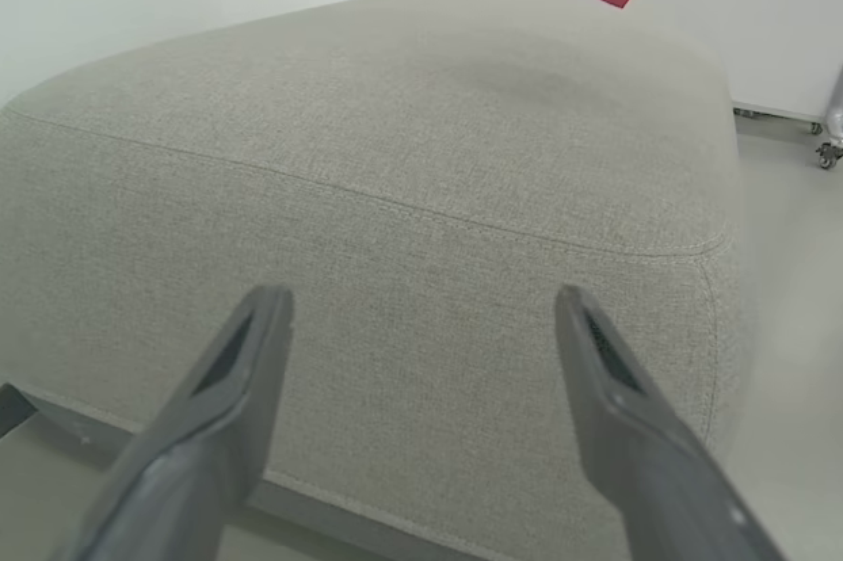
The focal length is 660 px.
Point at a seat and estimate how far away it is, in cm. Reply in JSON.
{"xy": [388, 132], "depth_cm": 41.4}
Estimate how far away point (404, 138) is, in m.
0.408
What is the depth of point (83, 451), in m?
0.596
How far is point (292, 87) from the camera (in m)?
0.457
